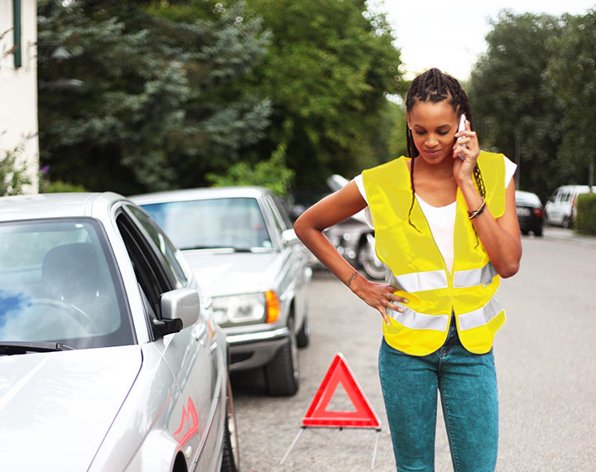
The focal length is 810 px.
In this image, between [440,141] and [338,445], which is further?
[338,445]

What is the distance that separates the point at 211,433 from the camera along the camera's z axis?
133 inches

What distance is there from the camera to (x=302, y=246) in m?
9.07

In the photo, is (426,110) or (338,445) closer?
(426,110)

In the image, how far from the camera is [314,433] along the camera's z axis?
5.39 metres

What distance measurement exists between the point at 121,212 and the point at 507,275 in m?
1.81

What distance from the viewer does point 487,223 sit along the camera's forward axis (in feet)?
8.28

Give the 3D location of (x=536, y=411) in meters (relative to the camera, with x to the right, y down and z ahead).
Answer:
(1.72, 1.26, 5.82)

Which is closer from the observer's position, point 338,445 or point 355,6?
point 338,445

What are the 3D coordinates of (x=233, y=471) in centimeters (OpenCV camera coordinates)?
(-34, 124, 424)

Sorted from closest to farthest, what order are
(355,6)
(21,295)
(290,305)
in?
1. (21,295)
2. (290,305)
3. (355,6)

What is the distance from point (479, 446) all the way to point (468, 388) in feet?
0.65

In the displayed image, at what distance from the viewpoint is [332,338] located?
30.2 ft

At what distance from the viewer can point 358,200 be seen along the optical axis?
276 cm

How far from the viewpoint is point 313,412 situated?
5309 mm

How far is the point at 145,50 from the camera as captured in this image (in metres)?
19.8

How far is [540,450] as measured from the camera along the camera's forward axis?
4891 mm

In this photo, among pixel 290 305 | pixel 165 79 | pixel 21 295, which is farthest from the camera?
pixel 165 79

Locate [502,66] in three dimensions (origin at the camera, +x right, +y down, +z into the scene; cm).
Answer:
(1145, -950, 4531)

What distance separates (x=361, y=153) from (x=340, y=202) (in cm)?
3491

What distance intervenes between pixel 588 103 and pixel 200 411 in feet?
85.4

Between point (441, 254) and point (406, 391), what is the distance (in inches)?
18.7

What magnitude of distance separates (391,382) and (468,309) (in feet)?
1.20
